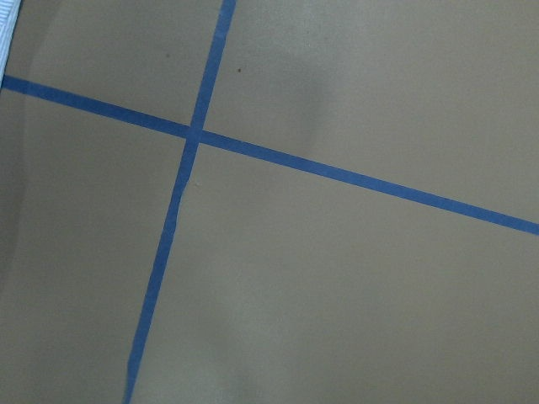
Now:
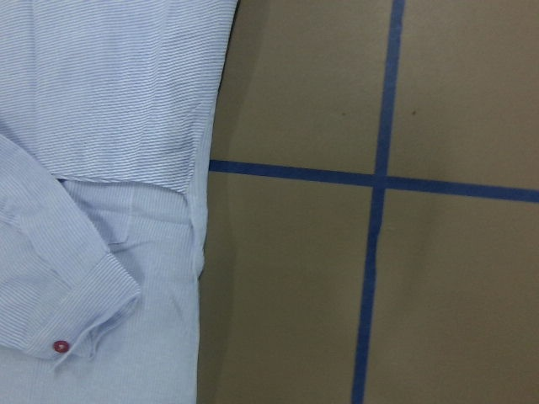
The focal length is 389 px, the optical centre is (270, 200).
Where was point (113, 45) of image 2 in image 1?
out of view
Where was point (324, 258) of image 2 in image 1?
[125, 204]
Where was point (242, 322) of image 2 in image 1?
[25, 260]
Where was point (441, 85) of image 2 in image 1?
[270, 49]
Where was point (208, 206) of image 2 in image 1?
out of view
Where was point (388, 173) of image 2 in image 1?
[205, 128]
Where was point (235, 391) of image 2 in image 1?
[9, 330]
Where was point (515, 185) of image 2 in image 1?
[318, 161]
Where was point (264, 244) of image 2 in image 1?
[61, 180]
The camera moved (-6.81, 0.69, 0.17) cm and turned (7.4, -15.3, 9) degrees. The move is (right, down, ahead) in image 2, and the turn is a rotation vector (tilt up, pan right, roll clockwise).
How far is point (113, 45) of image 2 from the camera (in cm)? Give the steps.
Match in image 1: out of view, so can't triangulate
Depth ≈ 33.4 cm
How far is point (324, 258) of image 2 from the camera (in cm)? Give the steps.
Match in image 1: (125, 204)
Lens distortion: small
With the camera's turn undone = (125, 204) rotated by (-7.4, 15.3, -9) degrees = (240, 267)
Disparity in x = 240 - 324 = -84 px
Pixels from centre = 240 - 270 = -30 px
Depth = (focal length × move right - pixels from centre × move ahead) / disparity = (389 × (-6.81) - (-30) × 0.17) / (-84) = (-2649.09 - (-5.1)) / (-84) = -2643.99 / (-84) = 31.5 cm
